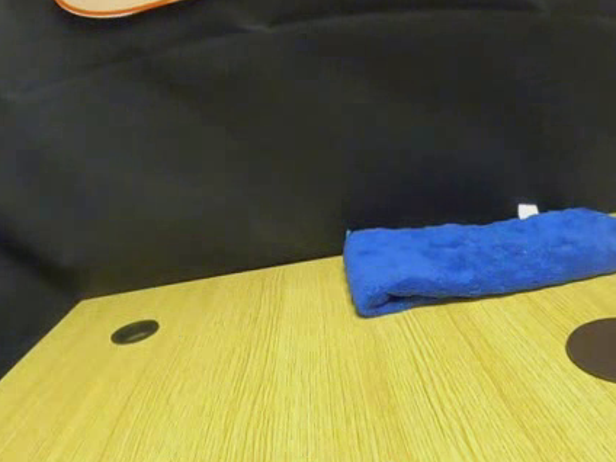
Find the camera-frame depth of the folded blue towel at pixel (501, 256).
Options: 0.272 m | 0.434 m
0.434 m
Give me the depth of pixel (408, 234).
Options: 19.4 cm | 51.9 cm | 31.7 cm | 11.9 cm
51.9 cm
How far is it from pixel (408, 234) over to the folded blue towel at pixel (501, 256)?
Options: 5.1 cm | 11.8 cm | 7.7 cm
11.8 cm
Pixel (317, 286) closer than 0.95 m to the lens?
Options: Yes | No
Yes
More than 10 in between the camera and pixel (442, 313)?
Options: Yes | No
Yes
